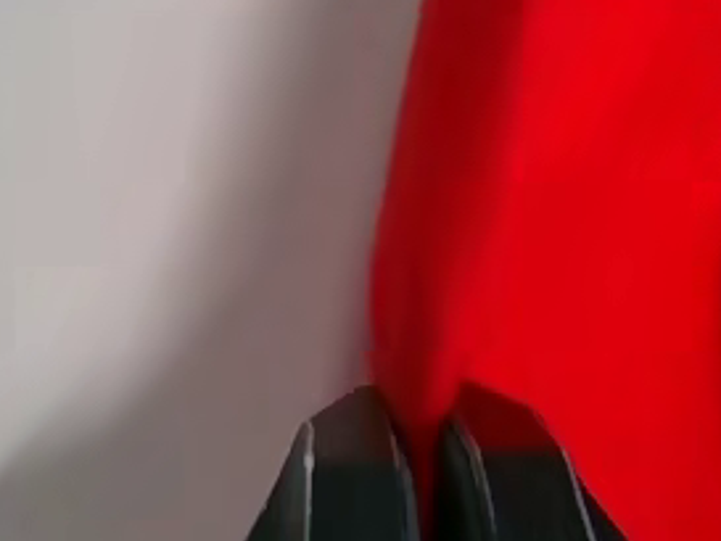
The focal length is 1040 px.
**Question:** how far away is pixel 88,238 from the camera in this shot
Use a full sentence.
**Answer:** The distance between the lens and pixel 88,238 is 10.7 cm.

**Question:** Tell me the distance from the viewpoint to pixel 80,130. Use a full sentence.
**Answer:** The z-distance from the camera to pixel 80,130 is 11.1 cm.

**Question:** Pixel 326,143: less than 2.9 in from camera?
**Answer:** no

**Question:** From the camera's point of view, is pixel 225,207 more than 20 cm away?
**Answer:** no

